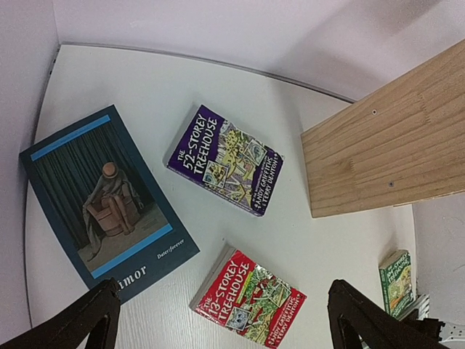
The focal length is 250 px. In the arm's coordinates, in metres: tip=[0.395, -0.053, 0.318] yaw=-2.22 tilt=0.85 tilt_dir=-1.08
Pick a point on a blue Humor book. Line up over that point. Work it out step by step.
Blue Humor book: at (117, 227)
Where the gripper would land: (146, 258)
Offset right in the image ≈ -0.046 m
Offset up in the image ≈ 0.042 m
Image right, in the arm's axes = (cos(yaw), sin(yaw)) = (cos(-2.22), sin(-2.22)) = (-0.605, -0.797)
Image up, in the arm's axes = (-sin(yaw), cos(yaw)) = (0.797, -0.605)
Move = offset right · image right + offset up · image up = -0.046 · (-0.605, -0.797) + 0.042 · (0.797, -0.605) = (0.061, 0.011) m
Target = tip + move = (0.395, -0.053) + (0.061, 0.011) = (0.456, -0.042) m
Length of the move = √(0.061² + 0.011²) = 0.062 m
Lined up to begin with (within 0.02 m)? 0.062 ≥ 0.02, so no
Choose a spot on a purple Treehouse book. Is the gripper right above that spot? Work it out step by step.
Purple Treehouse book: at (215, 155)
Where the gripper would land: (146, 258)
Offset right in the image ≈ 0.110 m
Offset up in the image ≈ 0.178 m
Image right, in the arm's axes = (cos(yaw), sin(yaw)) = (cos(-2.22), sin(-2.22)) = (-0.605, -0.797)
Image up, in the arm's axes = (-sin(yaw), cos(yaw)) = (0.797, -0.605)
Move = offset right · image right + offset up · image up = 0.110 · (-0.605, -0.797) + 0.178 · (0.797, -0.605) = (0.075, -0.195) m
Target = tip + move = (0.395, -0.053) + (0.075, -0.195) = (0.470, -0.248) m
Length of the move = √(0.075² + (-0.195)²) = 0.209 m
Lined up (within 0.02 m)? 0.209 ≥ 0.02, so no
